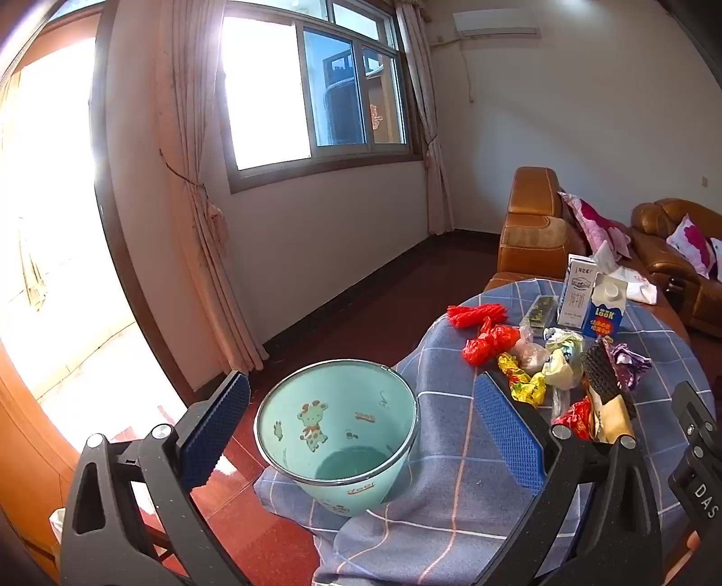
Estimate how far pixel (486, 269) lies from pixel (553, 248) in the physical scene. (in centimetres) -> 113.7
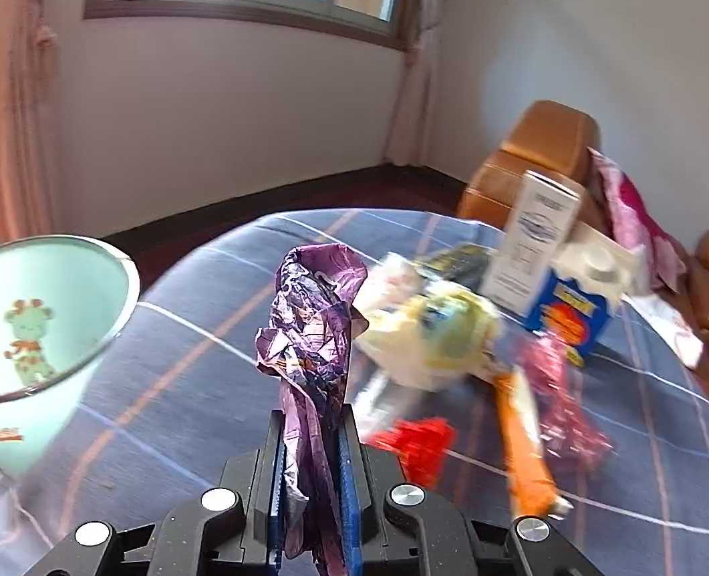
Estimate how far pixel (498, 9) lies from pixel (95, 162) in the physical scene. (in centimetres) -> 240.4
